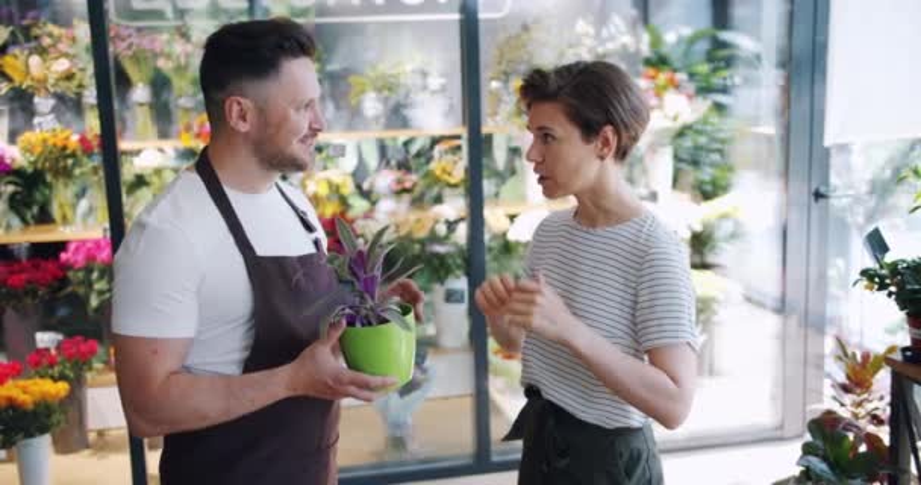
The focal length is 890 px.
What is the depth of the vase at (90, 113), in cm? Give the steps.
Endpoints: (91, 87), (94, 134)
True span ≈ 17.3 cm
Span in the image = √((94 - 91)² + (134 - 87)²) = 47 px
Distance = focal length · true span / span in the image = 890 · 17.3 / 47 = 327.6 cm
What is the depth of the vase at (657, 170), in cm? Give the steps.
Endpoints: (658, 145), (660, 201)
True span ≈ 23.5 cm
Span in the image = √((660 - 658)² + (201 - 145)²) = 56 px
Distance = focal length · true span / span in the image = 890 · 23.5 / 56 = 373.5 cm
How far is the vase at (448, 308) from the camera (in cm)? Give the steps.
Endpoints: (448, 279), (451, 348)
True span ≈ 28.0 cm
Span in the image = √((451 - 448)² + (348 - 279)²) = 69 px
Distance = focal length · true span / span in the image = 890 · 28.0 / 69 = 361.2 cm
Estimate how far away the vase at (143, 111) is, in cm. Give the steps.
Endpoints: (142, 83), (139, 139)
True span ≈ 20.8 cm
Span in the image = √((142 - 139)² + (139 - 83)²) = 56 px
Distance = focal length · true span / span in the image = 890 · 20.8 / 56 = 330.6 cm
